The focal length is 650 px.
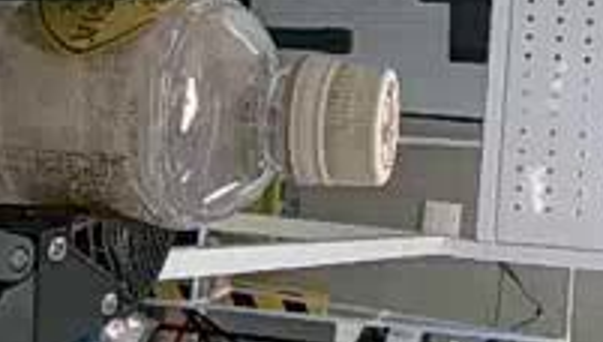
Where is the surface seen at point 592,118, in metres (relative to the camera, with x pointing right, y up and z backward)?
(0.242, 0.042, -0.513)

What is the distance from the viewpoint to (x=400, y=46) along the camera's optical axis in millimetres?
2252

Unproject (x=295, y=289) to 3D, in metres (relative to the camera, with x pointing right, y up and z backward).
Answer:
(-0.010, -0.392, -2.268)

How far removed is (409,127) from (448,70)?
24.1 centimetres

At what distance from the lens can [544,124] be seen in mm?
522

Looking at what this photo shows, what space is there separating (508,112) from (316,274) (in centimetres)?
179.4

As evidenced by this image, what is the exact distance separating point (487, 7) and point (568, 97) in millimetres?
1014

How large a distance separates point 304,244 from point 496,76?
22.6cm

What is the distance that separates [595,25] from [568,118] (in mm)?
82

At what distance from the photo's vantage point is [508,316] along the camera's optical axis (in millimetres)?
2068

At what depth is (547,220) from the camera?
525 mm

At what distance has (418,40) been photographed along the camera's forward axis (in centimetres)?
223.7

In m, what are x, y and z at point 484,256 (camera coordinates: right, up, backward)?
(0.153, -0.071, -0.538)

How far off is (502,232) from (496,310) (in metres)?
1.68

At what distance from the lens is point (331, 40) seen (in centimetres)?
177.4

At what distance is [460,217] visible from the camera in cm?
214.5

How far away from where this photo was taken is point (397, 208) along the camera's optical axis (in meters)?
2.21

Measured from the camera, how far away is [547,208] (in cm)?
52.6
